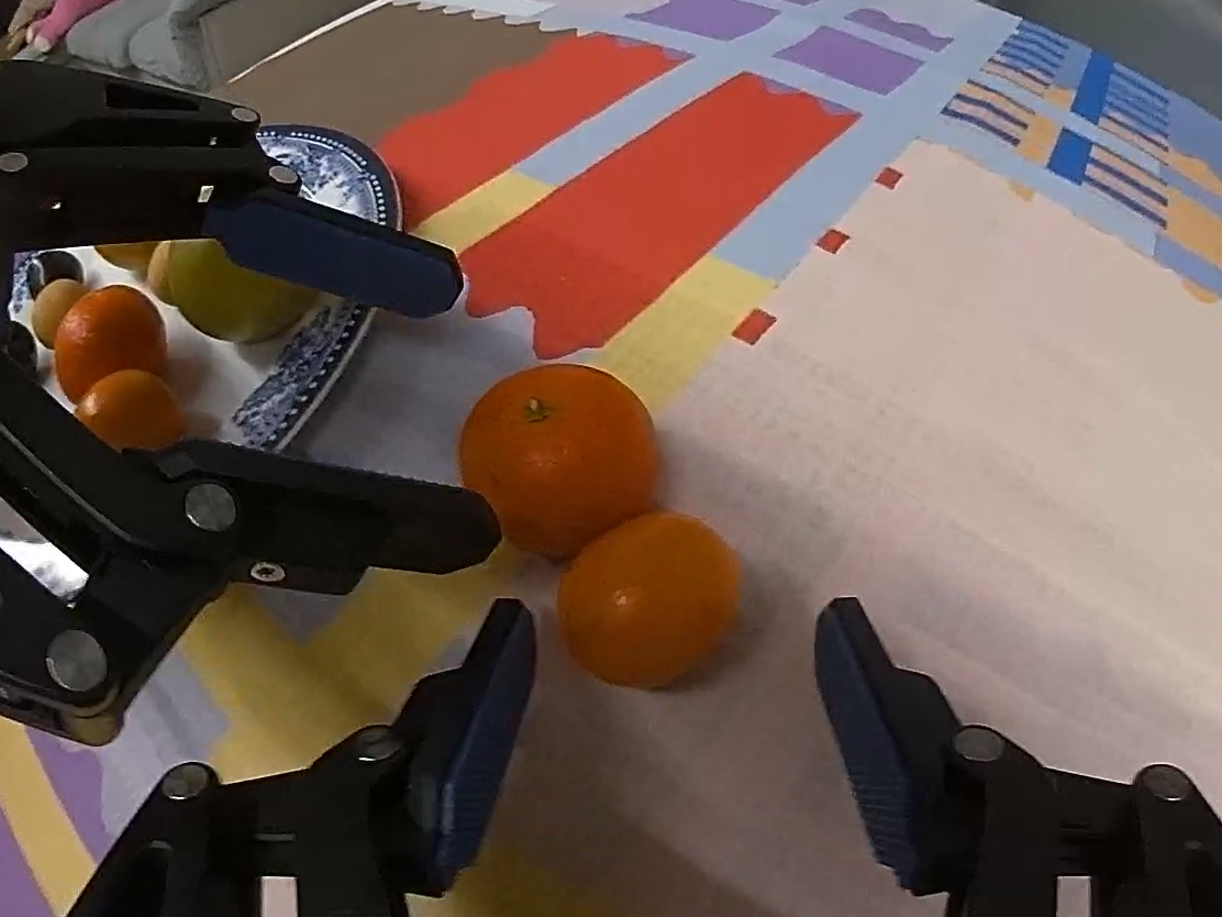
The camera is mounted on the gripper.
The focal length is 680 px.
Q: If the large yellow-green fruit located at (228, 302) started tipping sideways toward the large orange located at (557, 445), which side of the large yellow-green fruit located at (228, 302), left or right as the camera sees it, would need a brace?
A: right
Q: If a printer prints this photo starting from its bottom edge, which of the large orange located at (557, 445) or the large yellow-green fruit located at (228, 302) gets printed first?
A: the large orange
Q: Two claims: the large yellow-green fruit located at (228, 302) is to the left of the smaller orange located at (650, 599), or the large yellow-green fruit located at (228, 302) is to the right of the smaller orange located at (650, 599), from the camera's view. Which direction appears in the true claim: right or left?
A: left
